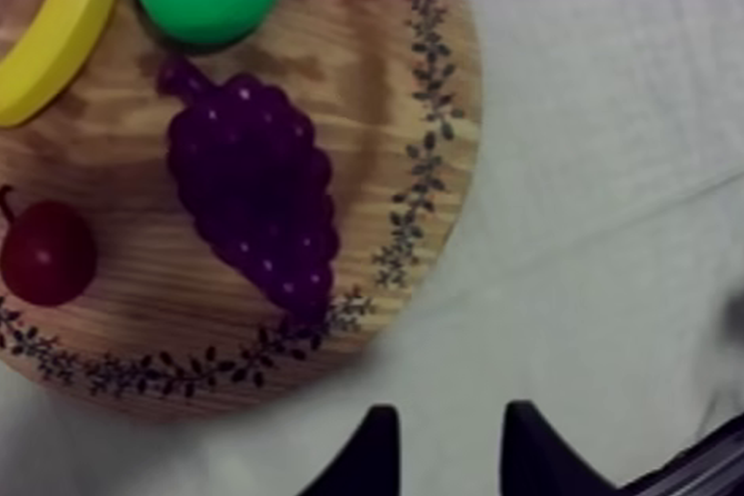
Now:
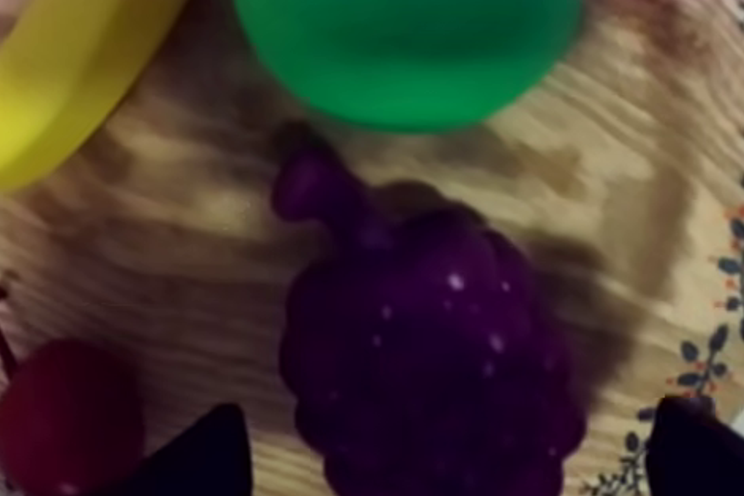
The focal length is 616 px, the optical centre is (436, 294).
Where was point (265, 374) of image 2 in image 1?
[165, 215]
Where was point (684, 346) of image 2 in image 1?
[408, 148]
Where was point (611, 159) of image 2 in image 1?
[335, 56]
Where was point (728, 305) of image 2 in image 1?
[428, 118]
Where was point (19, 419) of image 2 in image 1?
[25, 228]
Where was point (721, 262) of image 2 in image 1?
[414, 95]
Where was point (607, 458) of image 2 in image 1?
[382, 233]
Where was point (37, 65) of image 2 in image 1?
[44, 42]
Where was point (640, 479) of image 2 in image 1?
[412, 246]
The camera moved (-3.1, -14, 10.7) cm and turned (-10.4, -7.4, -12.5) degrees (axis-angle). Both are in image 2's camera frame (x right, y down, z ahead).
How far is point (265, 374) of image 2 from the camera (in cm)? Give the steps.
Match in image 1: (165, 215)
Lens distortion: too large to triangulate
Depth by eye ≈ 17.8 cm
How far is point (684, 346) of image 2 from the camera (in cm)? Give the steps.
Match in image 1: (408, 148)
Lens distortion: too large to triangulate
Depth by eye ≈ 17.9 cm
